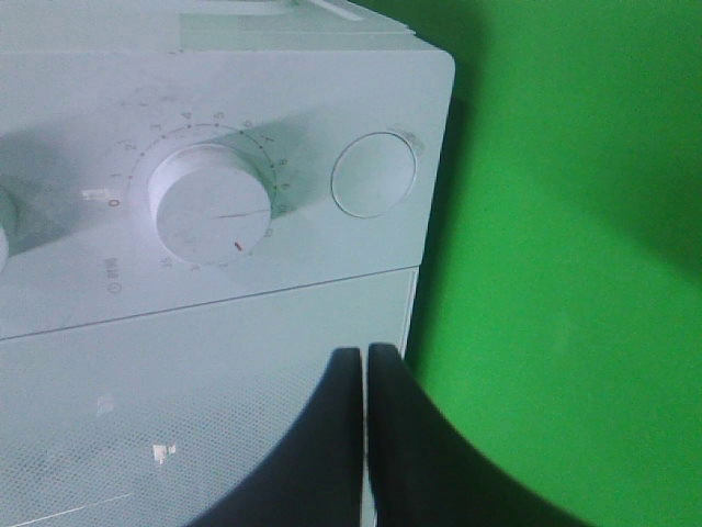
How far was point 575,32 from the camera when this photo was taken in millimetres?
171

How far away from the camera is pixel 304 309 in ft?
0.756

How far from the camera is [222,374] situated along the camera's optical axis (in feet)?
0.764

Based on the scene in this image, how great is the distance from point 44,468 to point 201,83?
16.8 centimetres

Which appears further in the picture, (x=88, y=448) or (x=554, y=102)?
(x=88, y=448)

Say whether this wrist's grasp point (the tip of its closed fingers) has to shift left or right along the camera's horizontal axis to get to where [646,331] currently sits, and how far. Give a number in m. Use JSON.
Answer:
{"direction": "right", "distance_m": 0.082}

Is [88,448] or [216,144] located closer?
[216,144]

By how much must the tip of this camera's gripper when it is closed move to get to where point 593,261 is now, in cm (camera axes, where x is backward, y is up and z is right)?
(-4.8, 2.6, 7.4)

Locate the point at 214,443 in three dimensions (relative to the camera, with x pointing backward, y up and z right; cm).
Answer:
(-25.2, -9.1, -6.2)

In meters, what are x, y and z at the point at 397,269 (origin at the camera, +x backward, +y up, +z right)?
(-0.239, -0.011, 0.020)

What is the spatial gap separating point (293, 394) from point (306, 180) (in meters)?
0.109

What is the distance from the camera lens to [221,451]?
256 mm

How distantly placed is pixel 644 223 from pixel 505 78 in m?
0.078

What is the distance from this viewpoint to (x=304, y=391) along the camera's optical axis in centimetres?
25.7

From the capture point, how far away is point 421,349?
270mm

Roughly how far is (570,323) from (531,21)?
0.336 ft

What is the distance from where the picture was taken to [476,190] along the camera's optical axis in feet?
0.722

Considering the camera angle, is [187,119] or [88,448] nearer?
[187,119]

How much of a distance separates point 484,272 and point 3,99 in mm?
170

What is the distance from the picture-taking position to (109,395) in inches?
8.54

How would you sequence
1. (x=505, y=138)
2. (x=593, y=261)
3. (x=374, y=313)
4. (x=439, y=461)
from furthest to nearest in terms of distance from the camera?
(x=374, y=313)
(x=505, y=138)
(x=593, y=261)
(x=439, y=461)

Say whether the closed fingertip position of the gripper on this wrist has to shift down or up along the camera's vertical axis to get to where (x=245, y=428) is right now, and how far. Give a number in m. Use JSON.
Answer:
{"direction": "down", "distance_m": 0.054}

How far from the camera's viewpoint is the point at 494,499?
6.6cm

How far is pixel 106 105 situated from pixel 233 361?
115mm

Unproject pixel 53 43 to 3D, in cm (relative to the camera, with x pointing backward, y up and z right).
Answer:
(-15.3, 5.5, -8.2)

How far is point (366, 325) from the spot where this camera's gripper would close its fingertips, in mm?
130

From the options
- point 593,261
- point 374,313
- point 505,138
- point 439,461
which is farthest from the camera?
point 374,313
